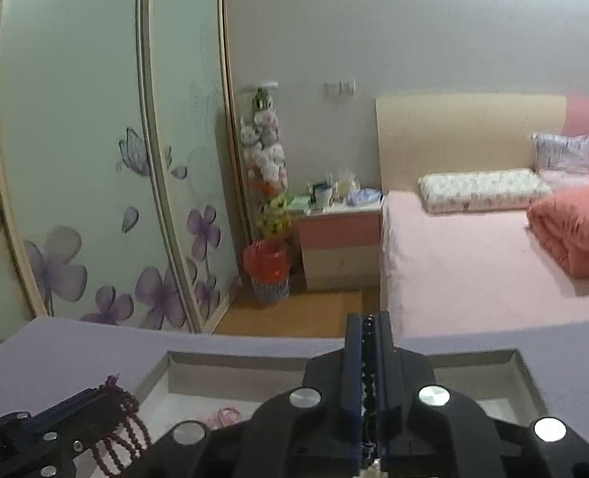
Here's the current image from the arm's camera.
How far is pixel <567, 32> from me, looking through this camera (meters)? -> Maybe 1.57 metres.
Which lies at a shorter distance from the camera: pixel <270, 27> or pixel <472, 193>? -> It looks like pixel <472, 193> is nearer.
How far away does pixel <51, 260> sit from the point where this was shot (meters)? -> I'd say 0.95 metres.
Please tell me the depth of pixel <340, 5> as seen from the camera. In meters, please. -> Approximately 1.90 metres.
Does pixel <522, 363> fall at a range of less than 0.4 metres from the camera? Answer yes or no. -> Yes.
